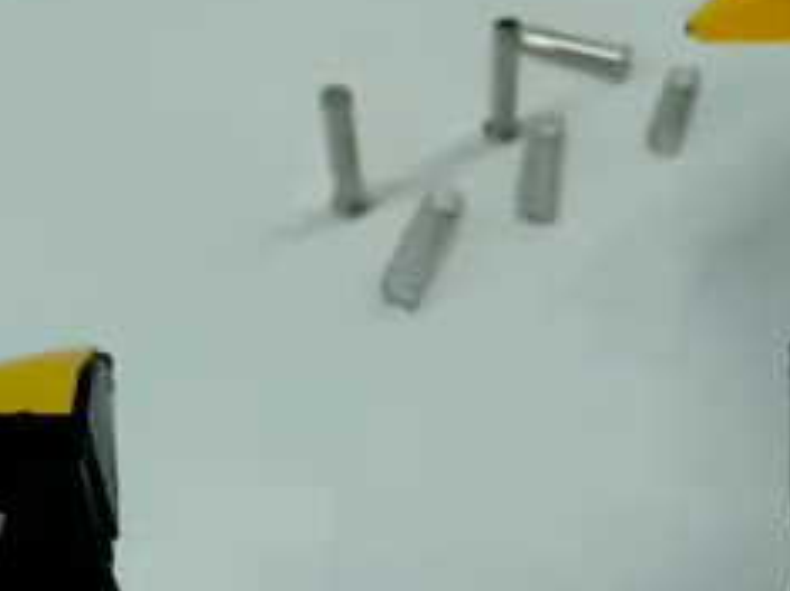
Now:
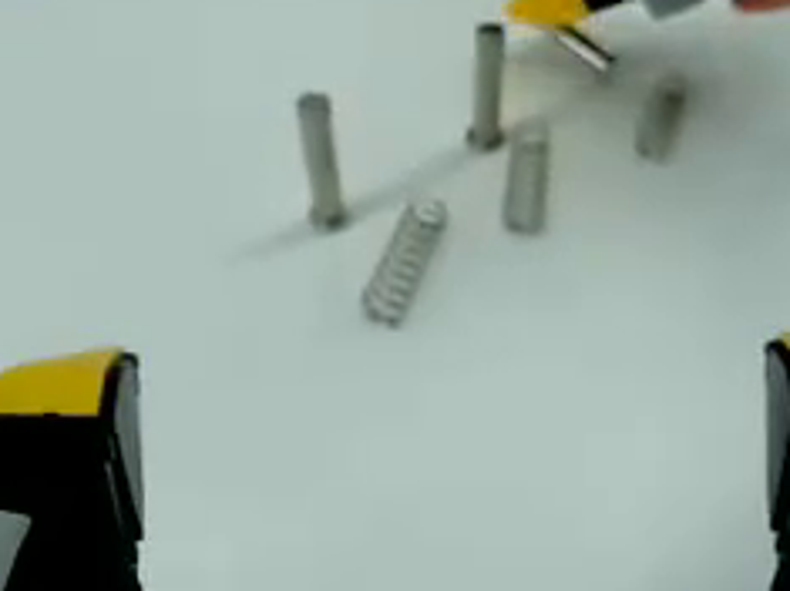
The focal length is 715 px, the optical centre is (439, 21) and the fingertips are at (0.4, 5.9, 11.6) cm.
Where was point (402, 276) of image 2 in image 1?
[420, 262]
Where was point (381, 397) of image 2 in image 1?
[396, 382]
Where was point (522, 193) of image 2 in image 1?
[537, 183]
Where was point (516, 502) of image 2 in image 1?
[529, 483]
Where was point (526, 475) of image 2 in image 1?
[539, 456]
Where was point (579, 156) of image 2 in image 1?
[593, 147]
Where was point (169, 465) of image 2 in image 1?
[155, 455]
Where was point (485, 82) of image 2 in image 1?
[502, 75]
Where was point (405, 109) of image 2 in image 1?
[422, 100]
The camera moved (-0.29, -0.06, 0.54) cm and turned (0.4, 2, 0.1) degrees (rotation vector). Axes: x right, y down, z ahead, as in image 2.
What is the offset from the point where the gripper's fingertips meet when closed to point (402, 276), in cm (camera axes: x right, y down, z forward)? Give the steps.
Match in image 1: (420, 262)
Lens distortion: small
With the camera's turn undone = (420, 262) rotated by (-0.4, -2, -0.1) degrees = (395, 268)
Shift in y = 268 - 276 = -8 px, too small to triangulate
Estimated depth ≈ 24.1 cm
Right of the camera ≈ -1.3 cm
Down from the camera ≈ 9.1 cm
From the fingertips = (right, down, depth) - fingertips = (-1.3, 9.1, 24.1) - (0.4, 5.9, 11.6) = (-1.7, 3.2, 12.5) cm
Between the fingers? no
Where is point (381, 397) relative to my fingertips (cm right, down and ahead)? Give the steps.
Match in image 1: (396, 382)
Lens distortion: too large to triangulate
Estimated depth ≈ 20.3 cm
Right of the camera ≈ -1.8 cm
Down from the camera ≈ 11.9 cm
From the fingertips = (right, down, depth) - fingertips = (-1.8, 11.9, 20.3) - (0.4, 5.9, 11.6) = (-2.2, 6.0, 8.7) cm
Between the fingers? no
